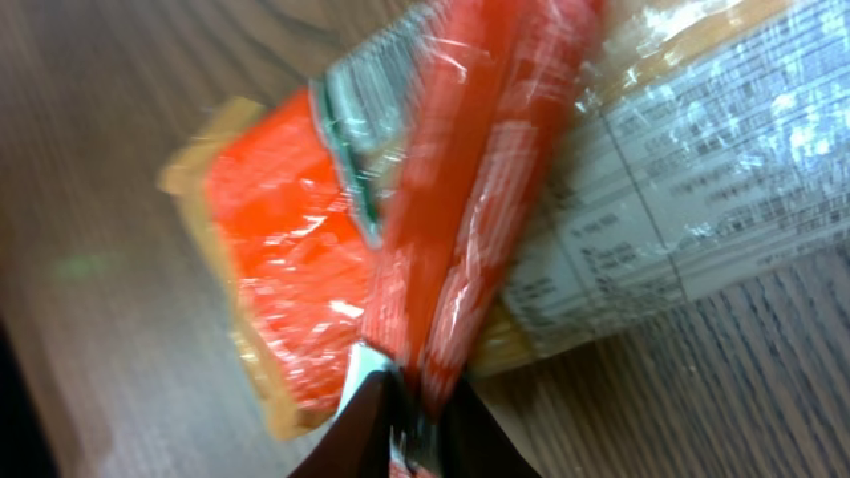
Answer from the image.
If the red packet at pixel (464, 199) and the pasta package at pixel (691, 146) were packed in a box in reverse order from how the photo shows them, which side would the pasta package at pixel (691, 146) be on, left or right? left
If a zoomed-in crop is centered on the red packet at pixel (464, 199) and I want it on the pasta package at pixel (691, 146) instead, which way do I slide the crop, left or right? right
